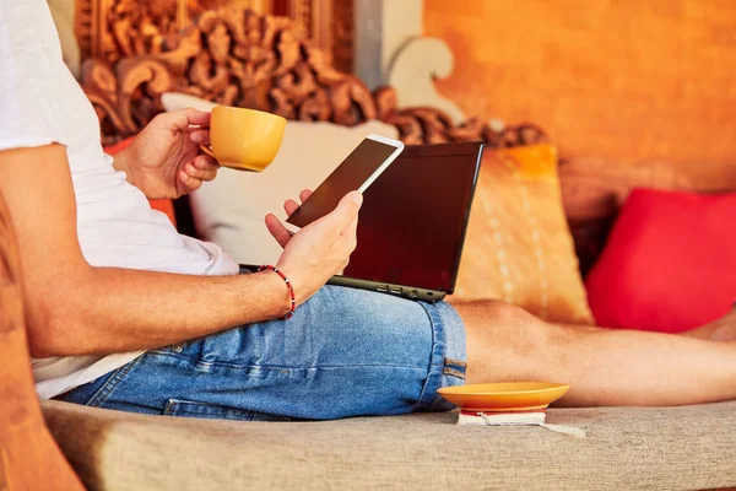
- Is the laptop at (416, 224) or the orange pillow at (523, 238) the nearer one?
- the laptop
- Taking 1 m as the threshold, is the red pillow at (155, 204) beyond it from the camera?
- yes
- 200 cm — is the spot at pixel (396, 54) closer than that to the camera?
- no
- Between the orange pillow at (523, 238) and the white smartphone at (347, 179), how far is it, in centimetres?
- around 73.3 cm
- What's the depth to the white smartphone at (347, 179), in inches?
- around 62.1 in
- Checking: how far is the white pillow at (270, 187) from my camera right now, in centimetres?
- around 198.9 cm
